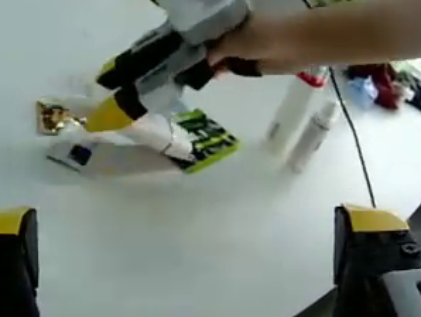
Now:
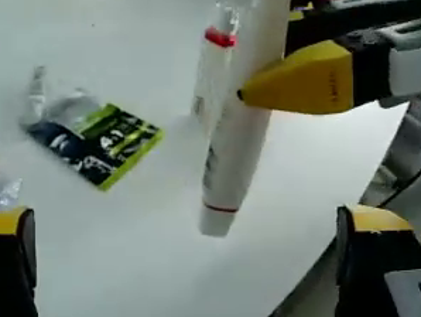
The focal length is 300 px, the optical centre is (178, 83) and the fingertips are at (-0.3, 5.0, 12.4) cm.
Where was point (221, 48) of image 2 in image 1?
[309, 87]
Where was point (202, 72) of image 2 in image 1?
[285, 103]
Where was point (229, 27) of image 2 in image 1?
[317, 72]
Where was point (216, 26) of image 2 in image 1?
[310, 68]
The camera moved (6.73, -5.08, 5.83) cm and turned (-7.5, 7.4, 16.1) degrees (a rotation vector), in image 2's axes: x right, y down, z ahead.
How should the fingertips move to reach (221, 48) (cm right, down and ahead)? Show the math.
In image 1: (309, 87)
Lens distortion: too large to triangulate
Estimated depth ~ 34.2 cm
Right of the camera = (x - centre x) * depth / focal length = (221 - 178) * 34.2 / 300 = 4.9 cm
Down from the camera = (y - centre y) * depth / focal length = (48 - 83) * 34.2 / 300 = -4.0 cm
From the fingertips = (right, down, depth) - fingertips = (4.9, -4.0, 34.2) - (-0.3, 5.0, 12.4) = (5.2, -9.0, 21.8) cm
Between the fingers? no
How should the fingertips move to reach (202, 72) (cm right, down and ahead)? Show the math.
In image 1: (285, 103)
Lens distortion: too large to triangulate
Estimated depth ~ 37.3 cm
Right of the camera = (x - centre x) * depth / focal length = (202 - 178) * 37.3 / 300 = 3.0 cm
Down from the camera = (y - centre y) * depth / focal length = (72 - 83) * 37.3 / 300 = -1.4 cm
From the fingertips = (right, down, depth) - fingertips = (3.0, -1.4, 37.3) - (-0.3, 5.0, 12.4) = (3.3, -6.4, 24.9) cm
Between the fingers? no
